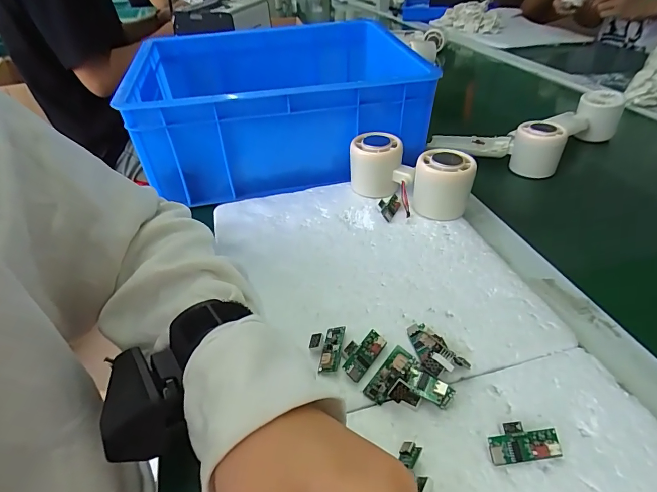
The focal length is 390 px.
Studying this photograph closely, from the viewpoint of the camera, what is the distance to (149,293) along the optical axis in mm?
258

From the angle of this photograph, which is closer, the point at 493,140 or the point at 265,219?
the point at 265,219

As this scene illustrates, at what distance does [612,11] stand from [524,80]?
250 millimetres

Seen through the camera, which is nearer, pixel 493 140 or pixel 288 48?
pixel 493 140

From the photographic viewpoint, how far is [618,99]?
523mm

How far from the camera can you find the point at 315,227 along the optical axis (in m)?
0.397

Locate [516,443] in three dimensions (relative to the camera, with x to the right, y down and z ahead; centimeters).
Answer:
(10.4, 10.9, 21.5)

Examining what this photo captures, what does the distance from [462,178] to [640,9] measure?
2.982ft

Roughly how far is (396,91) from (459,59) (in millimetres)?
937

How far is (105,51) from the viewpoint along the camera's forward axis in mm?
843

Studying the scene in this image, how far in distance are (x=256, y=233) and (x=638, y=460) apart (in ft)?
1.093

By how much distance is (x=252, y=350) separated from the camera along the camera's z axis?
0.190m

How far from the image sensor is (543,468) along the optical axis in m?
0.214

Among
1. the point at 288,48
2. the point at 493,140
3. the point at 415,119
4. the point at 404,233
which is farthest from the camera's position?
the point at 288,48

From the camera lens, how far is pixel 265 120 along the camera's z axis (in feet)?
1.331

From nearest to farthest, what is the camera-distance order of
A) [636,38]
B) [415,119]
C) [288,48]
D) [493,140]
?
[415,119], [493,140], [288,48], [636,38]

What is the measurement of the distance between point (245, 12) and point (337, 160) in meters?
0.427

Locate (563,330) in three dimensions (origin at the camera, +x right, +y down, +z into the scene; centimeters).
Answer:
(17.1, 6.1, 28.3)

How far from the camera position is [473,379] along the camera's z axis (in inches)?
10.13

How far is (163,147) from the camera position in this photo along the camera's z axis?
401 mm

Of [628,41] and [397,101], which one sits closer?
[397,101]

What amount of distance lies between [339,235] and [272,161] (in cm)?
13.4

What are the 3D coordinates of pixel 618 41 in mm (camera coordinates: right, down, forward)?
(820, -579, 1099)
